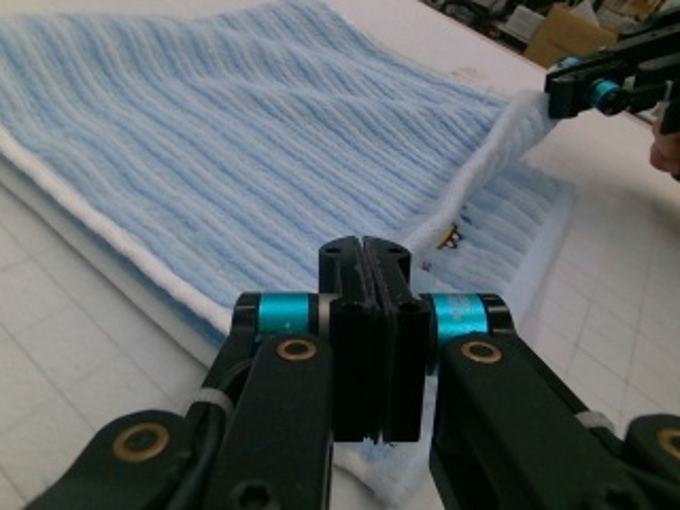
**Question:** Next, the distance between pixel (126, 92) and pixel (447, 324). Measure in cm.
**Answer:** 21.8

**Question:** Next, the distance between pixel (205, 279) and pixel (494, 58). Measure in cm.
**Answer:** 44.6

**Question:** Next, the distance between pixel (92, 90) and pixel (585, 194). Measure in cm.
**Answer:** 31.0

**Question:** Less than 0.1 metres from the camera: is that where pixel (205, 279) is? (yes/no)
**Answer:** No.

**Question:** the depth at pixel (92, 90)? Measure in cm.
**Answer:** 22.1

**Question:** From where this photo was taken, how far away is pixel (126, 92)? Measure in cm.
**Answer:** 23.0

